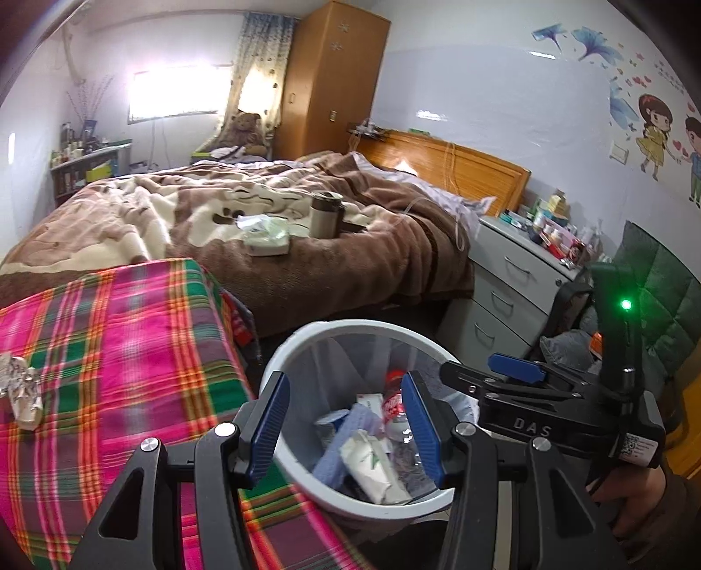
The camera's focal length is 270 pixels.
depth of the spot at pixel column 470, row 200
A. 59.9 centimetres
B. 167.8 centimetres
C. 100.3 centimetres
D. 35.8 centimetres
C. 100.3 centimetres
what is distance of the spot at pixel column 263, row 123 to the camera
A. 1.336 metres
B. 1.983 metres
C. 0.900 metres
B. 1.983 metres
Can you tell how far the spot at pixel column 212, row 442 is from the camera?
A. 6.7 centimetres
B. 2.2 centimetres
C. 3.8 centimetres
A. 6.7 centimetres
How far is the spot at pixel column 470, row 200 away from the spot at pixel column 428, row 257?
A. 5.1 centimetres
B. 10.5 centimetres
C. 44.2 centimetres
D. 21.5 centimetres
C. 44.2 centimetres
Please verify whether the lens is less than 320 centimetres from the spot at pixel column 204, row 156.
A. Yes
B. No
A. Yes
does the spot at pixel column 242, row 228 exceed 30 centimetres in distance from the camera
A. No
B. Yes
B. Yes
